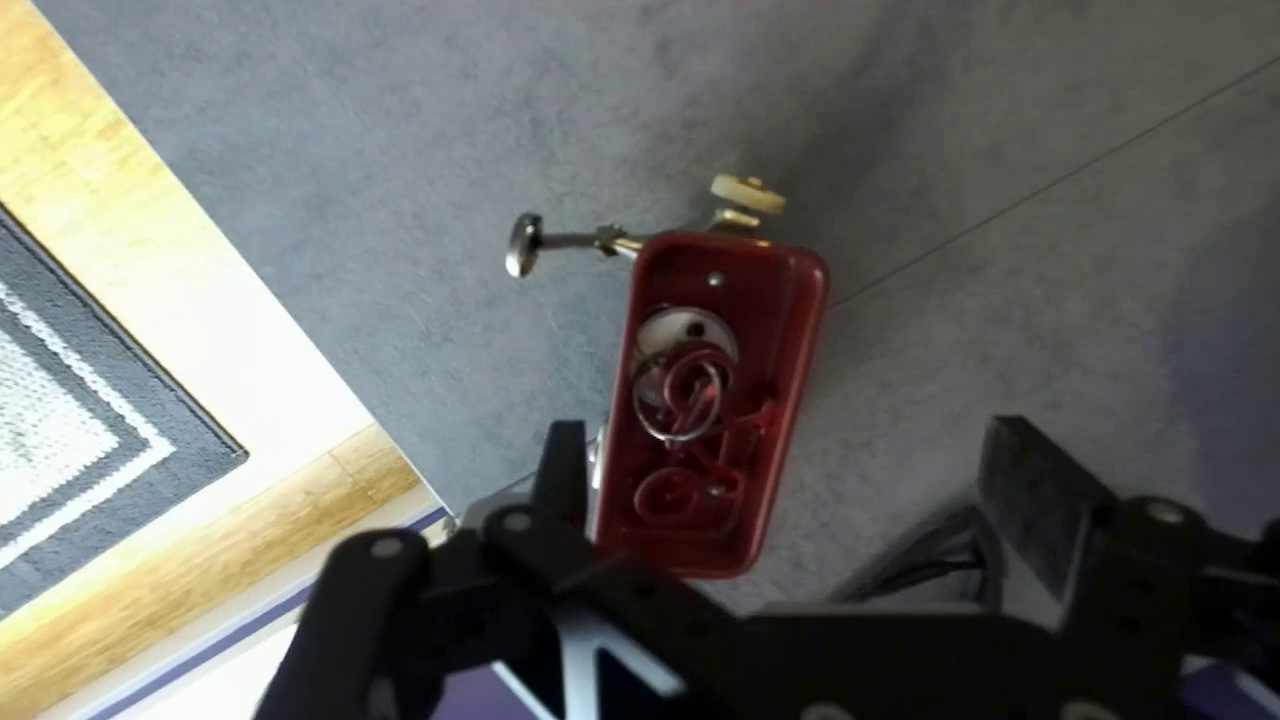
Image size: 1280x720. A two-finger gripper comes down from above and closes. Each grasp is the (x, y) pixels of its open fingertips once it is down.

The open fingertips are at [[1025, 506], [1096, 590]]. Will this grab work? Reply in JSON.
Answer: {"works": false, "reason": "misses"}

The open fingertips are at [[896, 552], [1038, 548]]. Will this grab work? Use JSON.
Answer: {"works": false, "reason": "slips"}

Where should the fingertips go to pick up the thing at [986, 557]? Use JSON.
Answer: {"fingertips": [[932, 508], [979, 600]]}

